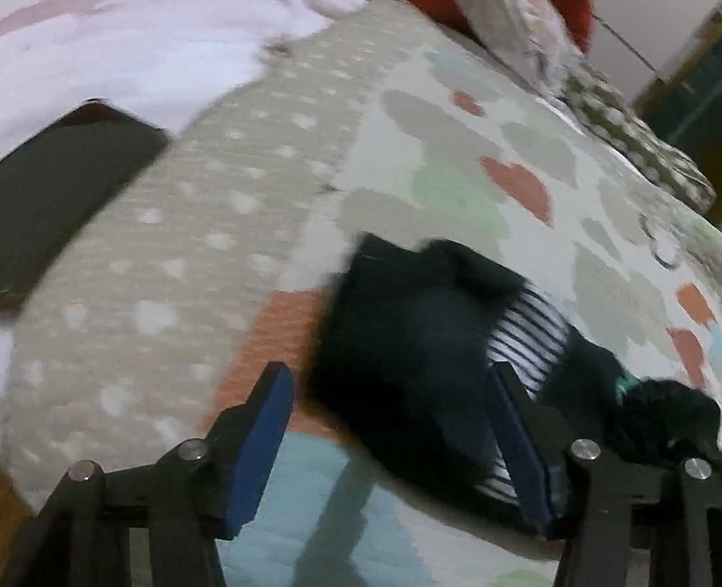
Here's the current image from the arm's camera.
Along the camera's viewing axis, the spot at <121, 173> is 0.183 meters out.
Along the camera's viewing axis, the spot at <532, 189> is 0.376 meters out.
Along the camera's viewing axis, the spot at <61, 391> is 0.123 meters out.
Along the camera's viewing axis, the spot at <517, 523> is 0.166 meters out.
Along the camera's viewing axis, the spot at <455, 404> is 0.153 meters out.
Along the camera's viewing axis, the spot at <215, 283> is 0.175 meters out.
